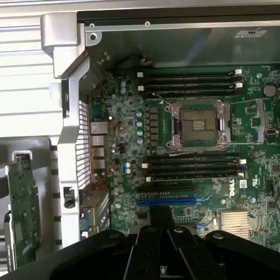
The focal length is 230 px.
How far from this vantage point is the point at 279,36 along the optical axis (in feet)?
0.839

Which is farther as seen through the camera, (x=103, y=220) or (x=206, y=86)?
(x=206, y=86)

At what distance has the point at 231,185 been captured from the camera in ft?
1.166

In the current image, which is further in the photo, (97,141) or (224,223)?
(224,223)

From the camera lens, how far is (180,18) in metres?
0.208

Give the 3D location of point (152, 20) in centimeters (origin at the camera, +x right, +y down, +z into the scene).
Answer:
(1.1, -10.7, 20.6)

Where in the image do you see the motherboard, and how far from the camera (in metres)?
(200,146), 0.353 metres

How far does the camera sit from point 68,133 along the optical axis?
0.215 m

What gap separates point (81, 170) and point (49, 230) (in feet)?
0.562

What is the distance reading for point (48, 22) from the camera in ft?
0.677

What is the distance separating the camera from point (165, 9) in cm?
20.6

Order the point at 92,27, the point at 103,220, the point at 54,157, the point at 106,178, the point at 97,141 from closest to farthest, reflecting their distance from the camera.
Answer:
1. the point at 92,27
2. the point at 103,220
3. the point at 97,141
4. the point at 106,178
5. the point at 54,157

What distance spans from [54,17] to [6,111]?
0.236 meters

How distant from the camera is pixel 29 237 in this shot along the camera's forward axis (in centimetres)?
32.8

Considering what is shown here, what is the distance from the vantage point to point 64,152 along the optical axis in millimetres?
206

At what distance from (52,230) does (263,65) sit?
1.414ft

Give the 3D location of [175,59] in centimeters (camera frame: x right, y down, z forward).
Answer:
(5.1, -11.6, 32.9)

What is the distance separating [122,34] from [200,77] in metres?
0.176
